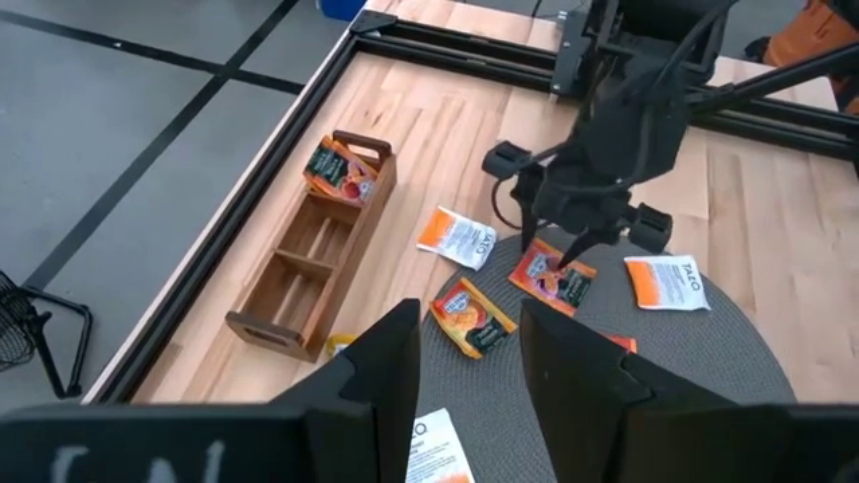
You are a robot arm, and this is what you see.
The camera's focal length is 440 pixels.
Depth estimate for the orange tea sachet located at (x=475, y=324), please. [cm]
about 43.3 cm
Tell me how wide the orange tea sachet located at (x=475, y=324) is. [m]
about 0.069 m
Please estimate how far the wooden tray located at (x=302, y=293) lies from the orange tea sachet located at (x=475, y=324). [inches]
about 7.1 in
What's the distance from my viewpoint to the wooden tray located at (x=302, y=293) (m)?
about 0.451 m
